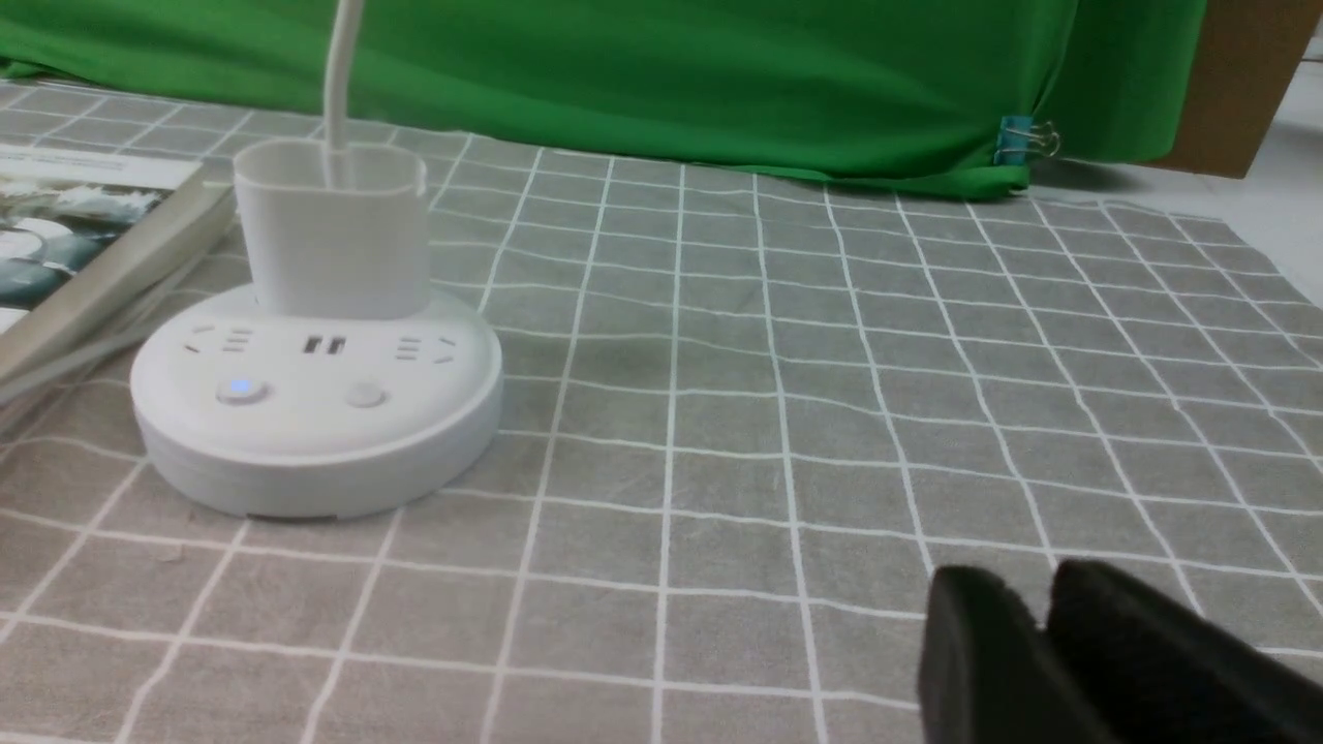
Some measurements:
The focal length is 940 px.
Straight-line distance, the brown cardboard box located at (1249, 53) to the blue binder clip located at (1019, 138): 20.8cm.
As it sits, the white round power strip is 3.5cm tall.
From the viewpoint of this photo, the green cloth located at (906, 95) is 63.1cm away.
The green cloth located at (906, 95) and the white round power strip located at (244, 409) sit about 47.4cm from each other.
